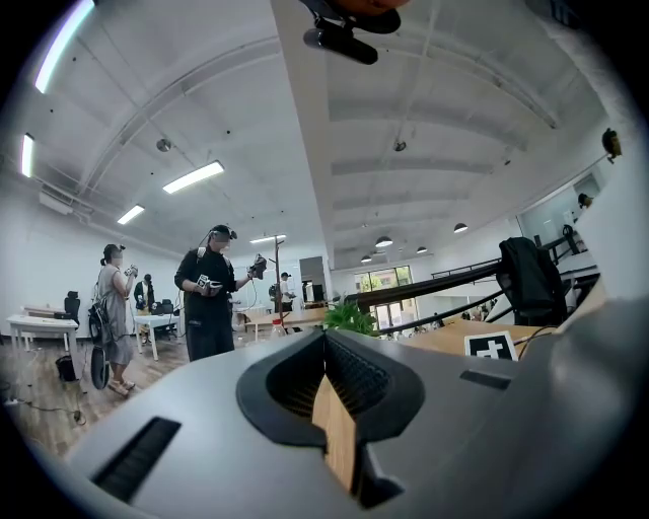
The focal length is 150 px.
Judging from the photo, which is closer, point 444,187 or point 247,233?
point 444,187

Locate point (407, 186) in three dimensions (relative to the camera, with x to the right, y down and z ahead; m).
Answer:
(2.504, -2.175, 4.105)

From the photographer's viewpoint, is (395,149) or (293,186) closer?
(395,149)

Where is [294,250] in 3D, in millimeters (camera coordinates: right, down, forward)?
(-1274, -264, 6337)

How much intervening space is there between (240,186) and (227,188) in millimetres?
351

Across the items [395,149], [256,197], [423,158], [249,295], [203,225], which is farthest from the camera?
[249,295]

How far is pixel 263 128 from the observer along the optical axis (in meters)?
2.046

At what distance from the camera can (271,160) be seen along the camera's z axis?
9.207ft

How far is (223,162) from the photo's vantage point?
252.1 centimetres

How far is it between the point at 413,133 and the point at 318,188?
252.2 cm

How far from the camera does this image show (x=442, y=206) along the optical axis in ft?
16.889

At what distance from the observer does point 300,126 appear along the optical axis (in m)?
0.869

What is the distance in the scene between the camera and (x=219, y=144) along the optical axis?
2.094m

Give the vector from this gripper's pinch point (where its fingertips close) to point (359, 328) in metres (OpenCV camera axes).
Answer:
(0.117, 0.208, 0.409)

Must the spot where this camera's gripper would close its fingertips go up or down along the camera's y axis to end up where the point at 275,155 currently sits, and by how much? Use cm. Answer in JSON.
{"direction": "up", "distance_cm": 212.3}

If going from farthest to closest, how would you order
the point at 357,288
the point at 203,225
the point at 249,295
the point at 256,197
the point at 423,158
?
1. the point at 357,288
2. the point at 249,295
3. the point at 203,225
4. the point at 256,197
5. the point at 423,158

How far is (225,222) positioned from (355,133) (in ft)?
15.836

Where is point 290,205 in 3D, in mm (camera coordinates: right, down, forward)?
(-1069, -1616, 4559)

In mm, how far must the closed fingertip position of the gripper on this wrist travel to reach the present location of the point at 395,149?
2707

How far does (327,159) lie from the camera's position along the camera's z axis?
1246 mm

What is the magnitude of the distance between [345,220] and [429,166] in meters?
3.328

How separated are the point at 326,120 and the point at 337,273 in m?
7.214

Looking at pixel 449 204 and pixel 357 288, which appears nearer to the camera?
pixel 449 204

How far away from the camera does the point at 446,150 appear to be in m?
2.695

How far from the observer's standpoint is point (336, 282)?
770.7 centimetres

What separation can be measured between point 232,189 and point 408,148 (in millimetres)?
4301

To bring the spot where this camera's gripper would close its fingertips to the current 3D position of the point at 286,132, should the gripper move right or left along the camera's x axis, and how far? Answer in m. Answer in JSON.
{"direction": "left", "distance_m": 0.689}
